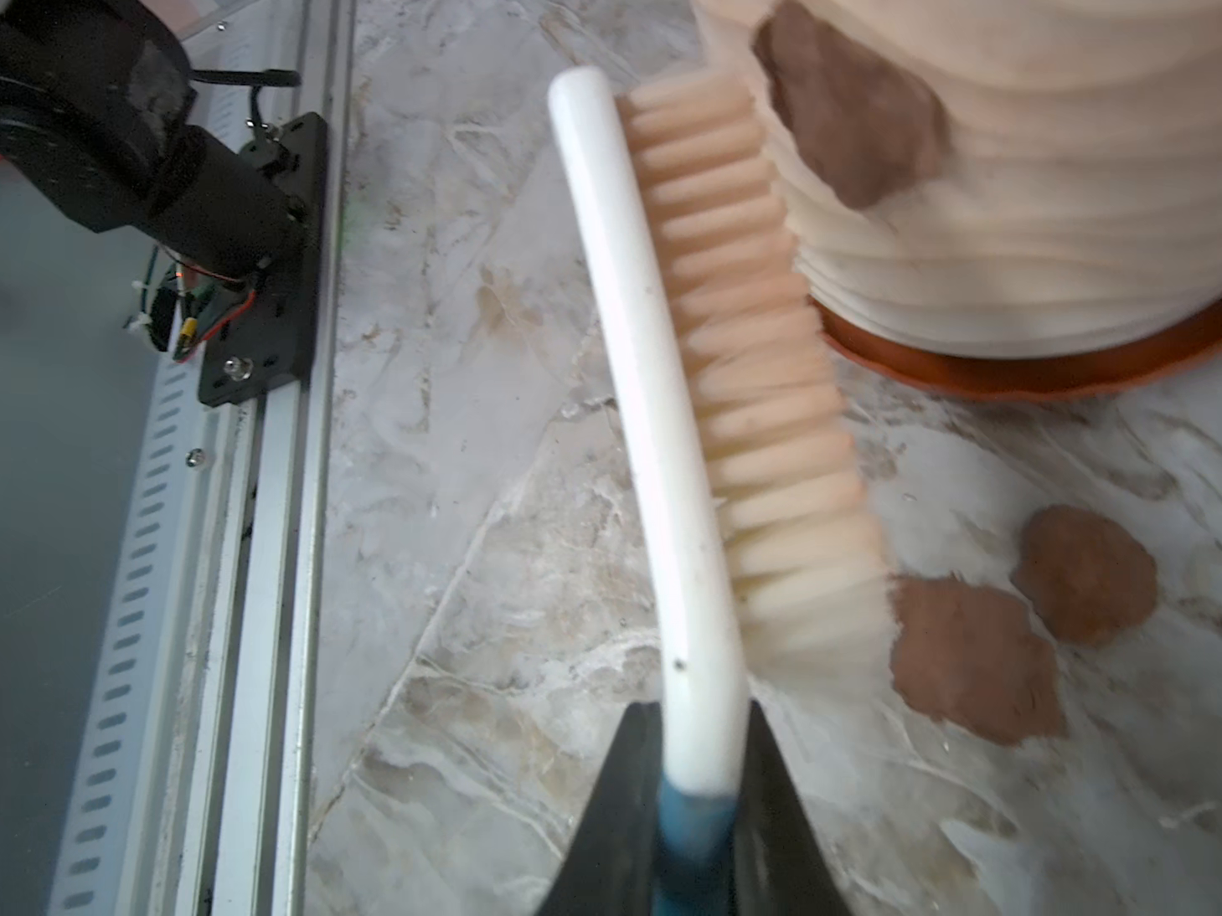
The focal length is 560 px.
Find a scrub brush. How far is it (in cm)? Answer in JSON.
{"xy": [727, 589], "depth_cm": 6.6}
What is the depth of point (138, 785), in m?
0.25
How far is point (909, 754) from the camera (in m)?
0.18
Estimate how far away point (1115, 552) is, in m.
0.18
